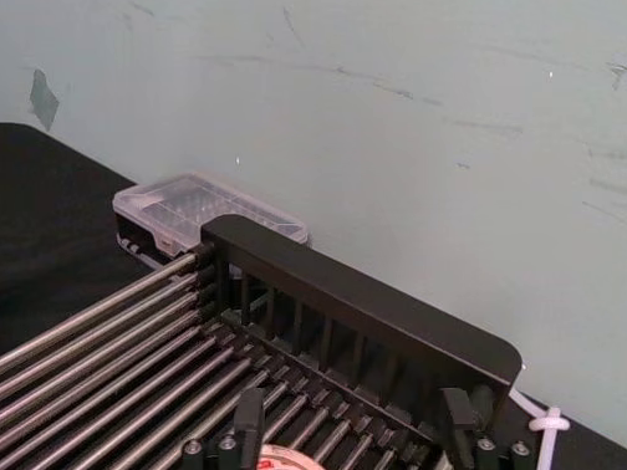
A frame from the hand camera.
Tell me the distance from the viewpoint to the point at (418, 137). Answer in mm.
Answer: I'd estimate 334 mm.
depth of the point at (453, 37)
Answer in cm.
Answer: The camera is 29.6 cm from the point at (453, 37).
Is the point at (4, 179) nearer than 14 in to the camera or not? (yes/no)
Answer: no
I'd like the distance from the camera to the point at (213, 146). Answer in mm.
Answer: 476 mm.
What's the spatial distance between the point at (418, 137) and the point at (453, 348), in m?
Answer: I get 0.151 m.
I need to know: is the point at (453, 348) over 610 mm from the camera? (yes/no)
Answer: no
